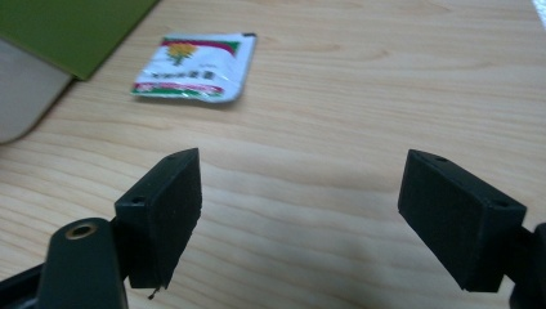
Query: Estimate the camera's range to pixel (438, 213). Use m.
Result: 0.079 meters
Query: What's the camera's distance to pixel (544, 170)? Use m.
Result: 0.139 meters
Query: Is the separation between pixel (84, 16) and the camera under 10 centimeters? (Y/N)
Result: N
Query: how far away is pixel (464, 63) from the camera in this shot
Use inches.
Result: 7.3 inches
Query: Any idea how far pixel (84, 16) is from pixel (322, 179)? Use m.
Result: 0.185 meters
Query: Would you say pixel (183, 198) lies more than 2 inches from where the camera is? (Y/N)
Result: Y
